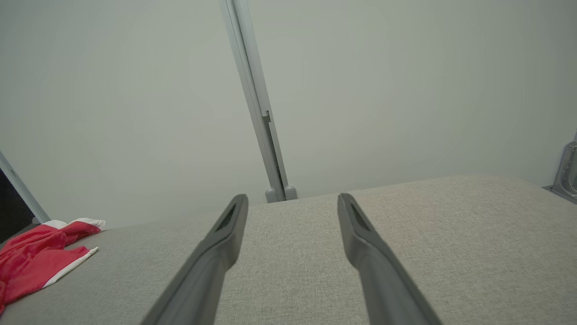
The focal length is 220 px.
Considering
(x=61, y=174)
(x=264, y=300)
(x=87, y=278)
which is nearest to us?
(x=264, y=300)

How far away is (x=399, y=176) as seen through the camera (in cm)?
76.4

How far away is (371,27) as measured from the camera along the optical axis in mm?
579

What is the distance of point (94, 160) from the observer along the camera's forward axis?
803 millimetres

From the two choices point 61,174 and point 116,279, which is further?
point 61,174

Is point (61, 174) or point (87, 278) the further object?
point (61, 174)

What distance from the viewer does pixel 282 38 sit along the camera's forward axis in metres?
0.601

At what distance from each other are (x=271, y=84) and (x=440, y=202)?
0.531m

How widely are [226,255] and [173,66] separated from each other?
29.63 inches

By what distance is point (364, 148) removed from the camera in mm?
727

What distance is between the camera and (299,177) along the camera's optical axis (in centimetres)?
78.9

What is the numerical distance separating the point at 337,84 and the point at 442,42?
0.976 ft

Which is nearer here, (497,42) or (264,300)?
(264,300)

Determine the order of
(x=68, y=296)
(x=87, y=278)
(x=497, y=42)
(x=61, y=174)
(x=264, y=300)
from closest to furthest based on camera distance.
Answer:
(x=264, y=300), (x=68, y=296), (x=87, y=278), (x=497, y=42), (x=61, y=174)

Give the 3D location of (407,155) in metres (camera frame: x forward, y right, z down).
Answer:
(0.730, 0.394, -0.087)

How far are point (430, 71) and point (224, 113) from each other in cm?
62.0

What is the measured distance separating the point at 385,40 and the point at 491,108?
0.390 m

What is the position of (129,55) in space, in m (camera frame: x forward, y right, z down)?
(0.644, -0.473, -0.377)

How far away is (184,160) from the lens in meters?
0.785

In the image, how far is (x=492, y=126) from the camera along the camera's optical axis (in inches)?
26.40

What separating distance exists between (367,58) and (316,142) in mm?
276

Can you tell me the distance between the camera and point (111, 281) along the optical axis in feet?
1.062

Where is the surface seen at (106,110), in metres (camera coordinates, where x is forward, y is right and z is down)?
(0.721, -0.602, -0.236)
